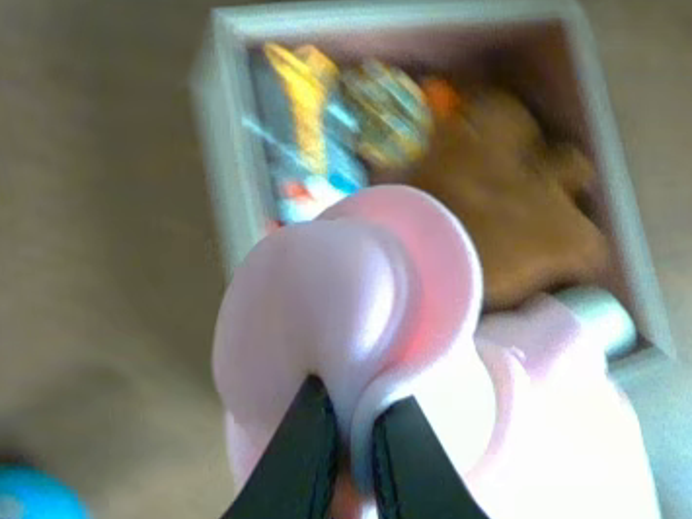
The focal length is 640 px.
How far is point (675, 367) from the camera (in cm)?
42.9
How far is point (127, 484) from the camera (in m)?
0.302
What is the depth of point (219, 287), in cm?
33.5
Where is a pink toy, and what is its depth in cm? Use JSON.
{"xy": [351, 297], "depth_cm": 9.5}
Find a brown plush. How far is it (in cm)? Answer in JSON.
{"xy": [507, 180], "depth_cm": 32.4}
